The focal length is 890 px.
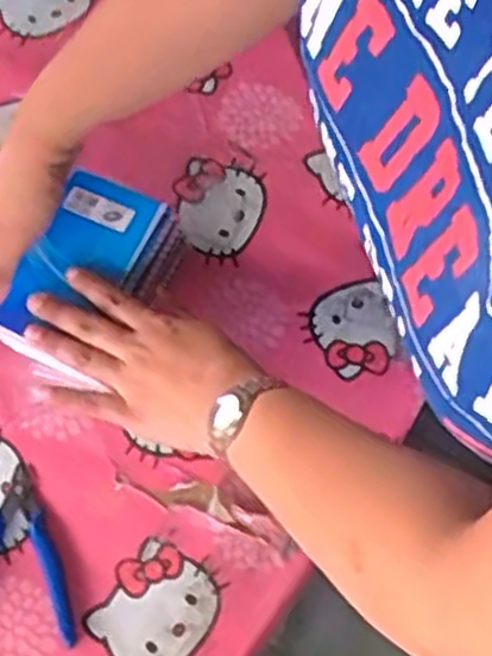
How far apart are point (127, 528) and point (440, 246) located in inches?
14.77

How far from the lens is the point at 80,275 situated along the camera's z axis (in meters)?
0.61

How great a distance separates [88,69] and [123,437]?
0.833ft

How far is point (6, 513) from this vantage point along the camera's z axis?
611 millimetres

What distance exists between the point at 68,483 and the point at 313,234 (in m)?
0.26

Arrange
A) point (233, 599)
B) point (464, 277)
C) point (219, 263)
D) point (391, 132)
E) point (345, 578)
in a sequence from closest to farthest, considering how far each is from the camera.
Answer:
point (464, 277) → point (391, 132) → point (345, 578) → point (233, 599) → point (219, 263)

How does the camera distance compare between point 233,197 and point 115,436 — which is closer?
point 115,436

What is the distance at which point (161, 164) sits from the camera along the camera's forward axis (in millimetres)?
701

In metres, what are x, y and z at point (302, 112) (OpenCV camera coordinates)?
(0.047, -0.179, 0.731)

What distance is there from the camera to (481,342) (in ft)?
0.92

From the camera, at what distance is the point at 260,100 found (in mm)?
736

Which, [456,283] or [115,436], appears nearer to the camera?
[456,283]

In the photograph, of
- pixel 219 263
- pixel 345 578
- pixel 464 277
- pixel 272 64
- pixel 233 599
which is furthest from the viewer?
pixel 272 64

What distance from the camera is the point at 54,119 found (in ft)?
1.81

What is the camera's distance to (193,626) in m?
0.59

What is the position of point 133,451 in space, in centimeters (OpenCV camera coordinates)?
(-7.9, 8.6, 62.9)

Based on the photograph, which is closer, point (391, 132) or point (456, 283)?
point (456, 283)

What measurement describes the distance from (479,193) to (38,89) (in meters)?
0.36

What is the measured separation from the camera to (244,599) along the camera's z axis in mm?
594

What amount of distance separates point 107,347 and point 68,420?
0.08 meters

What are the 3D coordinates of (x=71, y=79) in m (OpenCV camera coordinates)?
(-0.108, -0.155, 0.546)

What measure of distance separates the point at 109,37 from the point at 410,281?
300 millimetres

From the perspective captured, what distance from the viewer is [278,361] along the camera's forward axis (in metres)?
0.66
